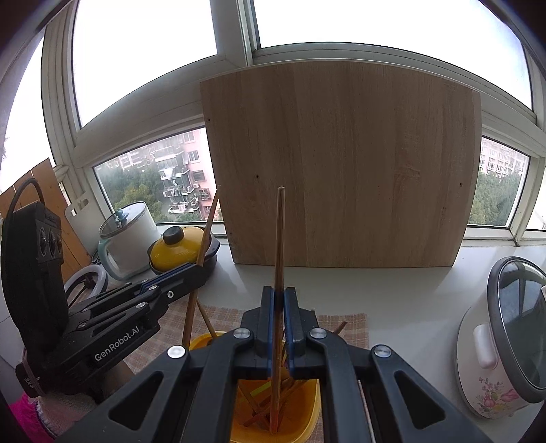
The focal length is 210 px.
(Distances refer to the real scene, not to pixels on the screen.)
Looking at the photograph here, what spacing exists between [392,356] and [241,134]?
0.377m

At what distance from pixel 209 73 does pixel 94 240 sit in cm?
74.2

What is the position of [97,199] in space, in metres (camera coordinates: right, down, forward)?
(-0.698, -0.150, 0.598)

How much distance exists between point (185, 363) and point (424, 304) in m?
0.438

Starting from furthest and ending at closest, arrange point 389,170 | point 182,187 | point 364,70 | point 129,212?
point 182,187 > point 129,212 > point 389,170 > point 364,70

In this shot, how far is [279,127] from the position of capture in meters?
0.323

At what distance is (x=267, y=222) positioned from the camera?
42.4 centimetres

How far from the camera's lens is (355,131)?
0.300m

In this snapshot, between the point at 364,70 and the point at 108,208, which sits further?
the point at 108,208

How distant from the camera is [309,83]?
272mm

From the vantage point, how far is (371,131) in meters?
0.292

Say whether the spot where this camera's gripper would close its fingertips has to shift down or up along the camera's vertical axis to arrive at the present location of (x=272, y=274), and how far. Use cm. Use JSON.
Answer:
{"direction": "down", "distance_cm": 4.6}

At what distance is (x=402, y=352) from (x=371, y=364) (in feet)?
1.017

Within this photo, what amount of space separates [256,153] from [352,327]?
1.158ft

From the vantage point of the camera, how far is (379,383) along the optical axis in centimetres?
5.1

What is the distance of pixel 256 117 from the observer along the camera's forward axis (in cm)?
32.0

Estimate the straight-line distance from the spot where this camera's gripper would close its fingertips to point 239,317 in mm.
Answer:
281

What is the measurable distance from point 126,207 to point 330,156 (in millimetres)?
596

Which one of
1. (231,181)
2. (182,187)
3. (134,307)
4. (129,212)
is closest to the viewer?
(134,307)

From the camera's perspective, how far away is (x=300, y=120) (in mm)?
310

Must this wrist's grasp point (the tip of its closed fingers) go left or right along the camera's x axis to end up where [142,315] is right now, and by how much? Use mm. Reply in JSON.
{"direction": "left", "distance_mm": 77}

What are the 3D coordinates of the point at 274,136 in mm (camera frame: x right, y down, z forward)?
(-1, -173, 333)

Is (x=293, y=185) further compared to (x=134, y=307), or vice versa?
(x=293, y=185)

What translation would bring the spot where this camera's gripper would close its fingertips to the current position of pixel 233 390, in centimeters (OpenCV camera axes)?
(-1.5, 1.4, -7.4)

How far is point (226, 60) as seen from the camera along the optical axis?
285mm

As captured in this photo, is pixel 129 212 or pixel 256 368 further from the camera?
pixel 129 212

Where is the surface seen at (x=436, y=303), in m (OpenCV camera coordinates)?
(0.333, 0.137, 0.321)
